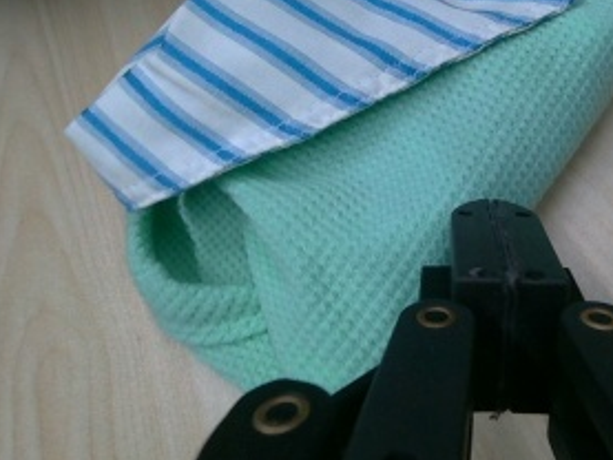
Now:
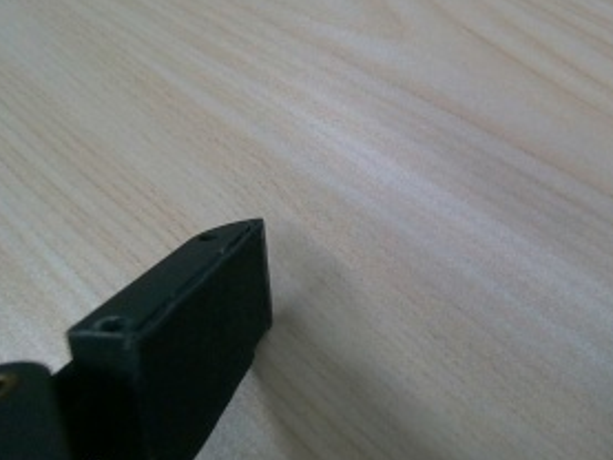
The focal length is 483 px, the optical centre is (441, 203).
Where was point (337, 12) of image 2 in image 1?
out of view
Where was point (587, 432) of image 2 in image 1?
out of view
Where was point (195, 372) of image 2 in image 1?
on the gripper
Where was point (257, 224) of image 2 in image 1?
on the gripper
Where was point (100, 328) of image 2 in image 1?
on the gripper
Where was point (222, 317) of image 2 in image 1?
on the gripper
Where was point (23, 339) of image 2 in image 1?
out of view
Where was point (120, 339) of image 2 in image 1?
on the gripper
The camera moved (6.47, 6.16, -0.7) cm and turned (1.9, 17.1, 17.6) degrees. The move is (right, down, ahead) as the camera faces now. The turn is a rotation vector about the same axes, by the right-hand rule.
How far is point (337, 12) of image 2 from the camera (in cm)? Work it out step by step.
Same point in image 1: out of view, so can't triangulate
Depth by eye ≈ 14.0 cm
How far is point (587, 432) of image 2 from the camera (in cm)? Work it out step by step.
Same point in image 1: out of view, so can't triangulate
Depth by eye ≈ 8.9 cm
